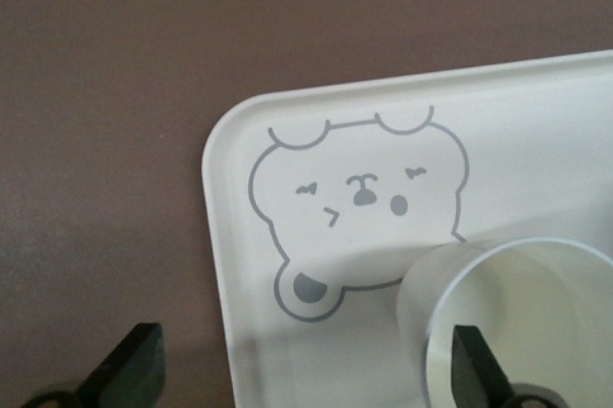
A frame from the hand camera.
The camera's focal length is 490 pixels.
### Which of the gripper's sides, right or left, faces away from the white cup at <566, 325> from the wrist camera's view?
left

### When laying out callouts, which side of the white cup at <566, 325>, right or left, is farther from the gripper?
right

